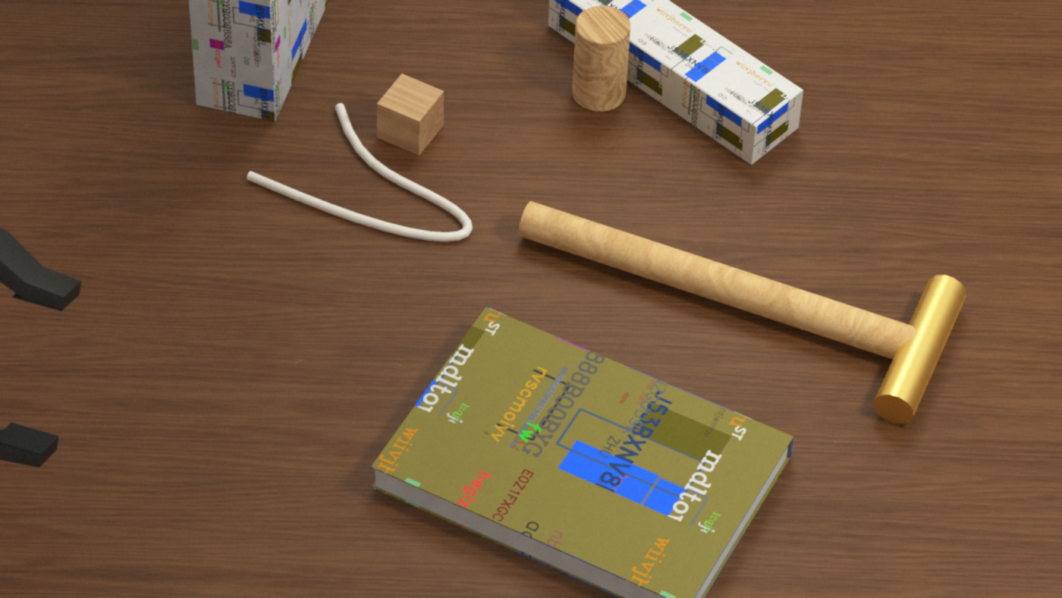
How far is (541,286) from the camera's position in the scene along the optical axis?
2.15 metres

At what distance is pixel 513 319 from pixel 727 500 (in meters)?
0.19

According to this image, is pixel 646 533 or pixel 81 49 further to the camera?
pixel 81 49

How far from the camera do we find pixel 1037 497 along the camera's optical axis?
204.3 centimetres

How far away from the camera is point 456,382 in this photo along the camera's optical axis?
206.3 centimetres

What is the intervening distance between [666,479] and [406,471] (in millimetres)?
161

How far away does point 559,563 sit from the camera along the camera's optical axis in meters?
1.99

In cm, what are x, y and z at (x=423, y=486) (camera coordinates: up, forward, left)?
(-11.6, 200.8, 6.6)

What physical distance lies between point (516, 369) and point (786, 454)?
179 millimetres

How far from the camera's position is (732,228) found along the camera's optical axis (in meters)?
2.18

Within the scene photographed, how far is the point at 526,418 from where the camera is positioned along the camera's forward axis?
204.5 centimetres

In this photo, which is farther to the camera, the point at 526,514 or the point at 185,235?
the point at 185,235

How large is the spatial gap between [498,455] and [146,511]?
220 millimetres

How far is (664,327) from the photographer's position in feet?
6.97

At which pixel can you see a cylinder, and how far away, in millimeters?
(601,58), 2211 millimeters

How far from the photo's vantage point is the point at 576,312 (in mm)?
2132

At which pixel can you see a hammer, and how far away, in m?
(774, 300), 2.113 m

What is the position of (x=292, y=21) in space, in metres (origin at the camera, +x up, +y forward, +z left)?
(0.189, 2.223, 0.163)

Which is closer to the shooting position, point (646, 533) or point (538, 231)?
point (646, 533)
